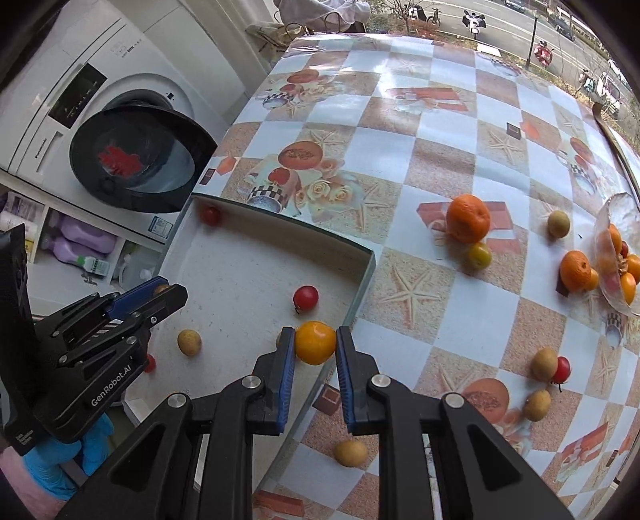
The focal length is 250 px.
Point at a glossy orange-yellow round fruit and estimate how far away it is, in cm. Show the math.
Location: (314, 336)
Opposite edges: (313, 365), (316, 321)
Size in the image = √((316 - 313)² + (365 - 321)²) = 44 px
Real size ≈ 2.1 cm
Depth = focal length · real size / size in the image = 250 · 2.1 / 44 = 11.9 cm
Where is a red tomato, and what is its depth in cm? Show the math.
Location: (305, 299)
Opposite edges: (293, 300), (318, 295)
Size in the image = √((318 - 293)² + (300 - 295)²) = 25 px
Real size ≈ 2.0 cm
Depth = focal length · real size / size in the image = 250 · 2.0 / 25 = 20.0 cm
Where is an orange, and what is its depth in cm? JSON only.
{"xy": [467, 213], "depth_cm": 15.4}
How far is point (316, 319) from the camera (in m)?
0.20
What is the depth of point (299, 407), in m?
0.19
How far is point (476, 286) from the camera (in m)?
0.17
